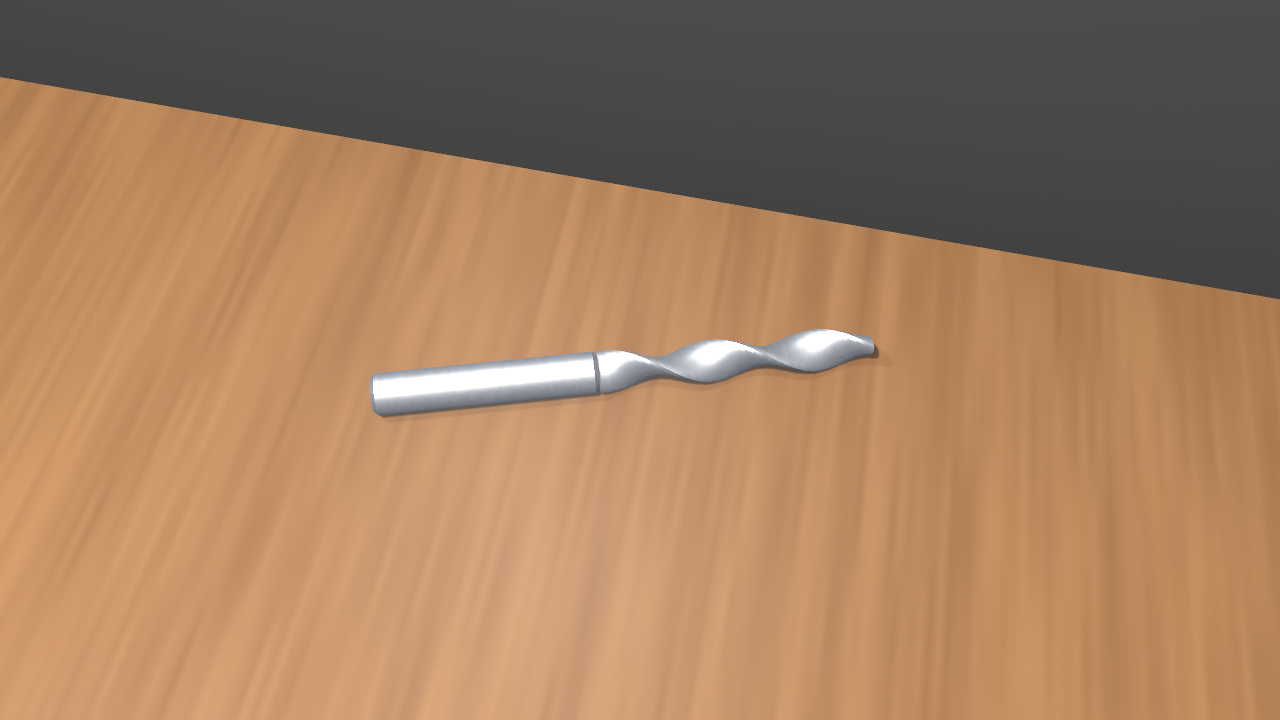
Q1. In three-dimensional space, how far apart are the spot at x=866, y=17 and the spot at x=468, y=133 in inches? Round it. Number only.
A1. 3

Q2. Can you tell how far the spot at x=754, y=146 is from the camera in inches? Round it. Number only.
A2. 9

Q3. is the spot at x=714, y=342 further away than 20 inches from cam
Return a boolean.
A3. False

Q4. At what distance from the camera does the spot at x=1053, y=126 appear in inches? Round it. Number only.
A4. 8

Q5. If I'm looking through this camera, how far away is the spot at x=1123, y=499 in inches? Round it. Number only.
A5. 8

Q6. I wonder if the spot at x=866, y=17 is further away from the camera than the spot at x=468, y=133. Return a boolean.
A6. False

